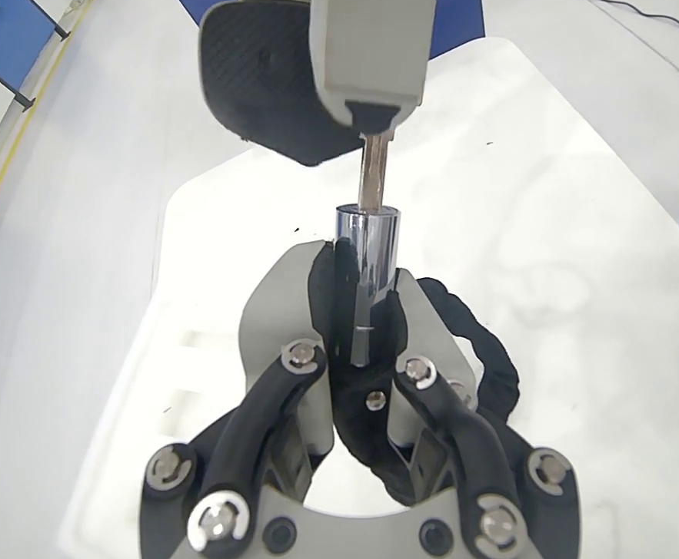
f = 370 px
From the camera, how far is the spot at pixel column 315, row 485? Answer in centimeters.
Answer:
33.1 centimeters
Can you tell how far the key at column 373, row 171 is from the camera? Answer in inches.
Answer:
4.0 inches
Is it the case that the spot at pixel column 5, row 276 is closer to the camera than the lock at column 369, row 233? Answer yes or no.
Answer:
No
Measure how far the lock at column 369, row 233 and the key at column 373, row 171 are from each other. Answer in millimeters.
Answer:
17 millimeters
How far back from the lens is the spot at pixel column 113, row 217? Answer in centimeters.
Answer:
189.4 centimeters
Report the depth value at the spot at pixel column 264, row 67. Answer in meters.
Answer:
0.082 meters
